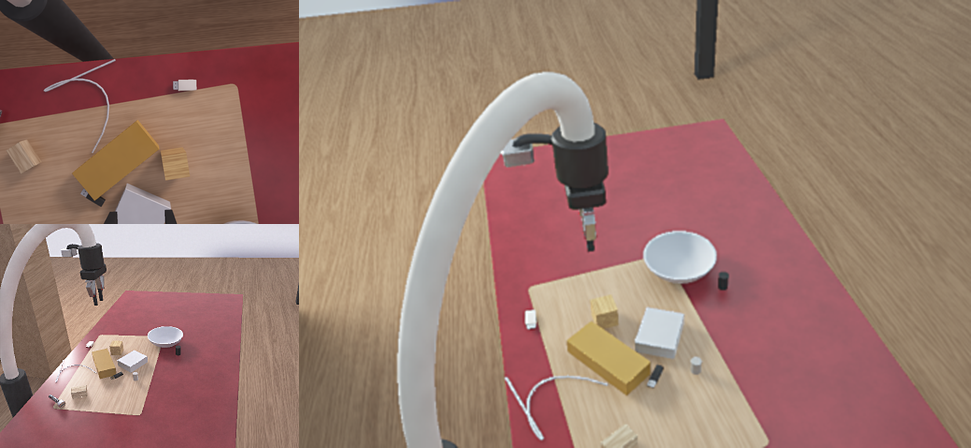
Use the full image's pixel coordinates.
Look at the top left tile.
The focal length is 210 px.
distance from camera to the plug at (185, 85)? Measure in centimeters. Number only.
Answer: 36.6
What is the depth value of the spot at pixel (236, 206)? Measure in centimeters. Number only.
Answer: 38.4
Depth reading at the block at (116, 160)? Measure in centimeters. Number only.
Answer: 35.2
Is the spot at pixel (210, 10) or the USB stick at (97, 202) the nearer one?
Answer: USB stick at (97, 202)
